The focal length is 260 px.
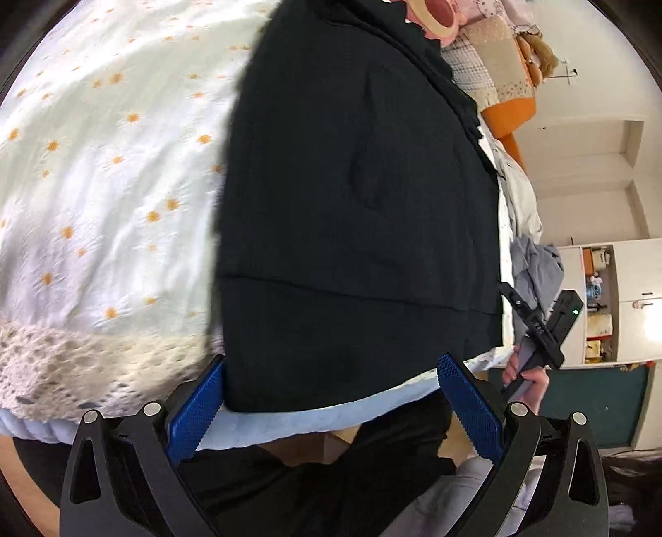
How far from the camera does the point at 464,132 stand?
1.137 ft

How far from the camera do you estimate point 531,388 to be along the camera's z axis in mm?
304

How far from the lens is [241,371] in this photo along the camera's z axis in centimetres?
10.0

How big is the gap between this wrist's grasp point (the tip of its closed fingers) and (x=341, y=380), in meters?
0.019

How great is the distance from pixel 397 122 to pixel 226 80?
145mm

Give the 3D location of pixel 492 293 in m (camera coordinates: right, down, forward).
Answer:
(0.259, 0.013, 0.356)

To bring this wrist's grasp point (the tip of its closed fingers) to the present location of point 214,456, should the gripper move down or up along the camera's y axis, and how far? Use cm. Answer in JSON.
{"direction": "down", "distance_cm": 12.8}

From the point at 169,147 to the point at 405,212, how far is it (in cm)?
15.7

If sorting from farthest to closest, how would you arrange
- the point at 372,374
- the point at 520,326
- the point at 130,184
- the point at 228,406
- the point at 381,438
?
the point at 520,326, the point at 381,438, the point at 372,374, the point at 228,406, the point at 130,184

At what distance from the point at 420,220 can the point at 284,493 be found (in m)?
0.283

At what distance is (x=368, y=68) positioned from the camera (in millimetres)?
167

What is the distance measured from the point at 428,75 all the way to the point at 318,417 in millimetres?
429

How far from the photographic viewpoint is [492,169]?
42.4 centimetres

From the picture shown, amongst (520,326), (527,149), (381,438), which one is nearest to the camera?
(381,438)

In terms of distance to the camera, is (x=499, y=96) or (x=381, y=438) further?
(x=499, y=96)

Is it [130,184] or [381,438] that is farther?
[381,438]

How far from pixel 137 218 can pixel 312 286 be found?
0.288ft

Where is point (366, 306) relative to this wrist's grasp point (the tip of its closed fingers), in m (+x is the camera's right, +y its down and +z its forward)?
(0.020, -0.022, 0.018)

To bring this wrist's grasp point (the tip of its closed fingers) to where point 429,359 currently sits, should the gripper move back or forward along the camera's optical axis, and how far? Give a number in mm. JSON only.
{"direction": "forward", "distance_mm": 70}

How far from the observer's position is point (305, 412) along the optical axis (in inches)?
5.60

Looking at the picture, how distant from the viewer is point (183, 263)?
0.297ft

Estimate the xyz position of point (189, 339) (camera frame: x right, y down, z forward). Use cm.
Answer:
(-5.9, 2.2, 9.1)

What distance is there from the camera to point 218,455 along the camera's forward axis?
0.184 metres

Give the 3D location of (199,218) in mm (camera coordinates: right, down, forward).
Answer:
(-57, -29, 96)

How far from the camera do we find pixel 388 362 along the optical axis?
0.162 m

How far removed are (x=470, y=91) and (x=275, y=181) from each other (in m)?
1.102

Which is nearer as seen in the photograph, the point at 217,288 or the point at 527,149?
the point at 217,288
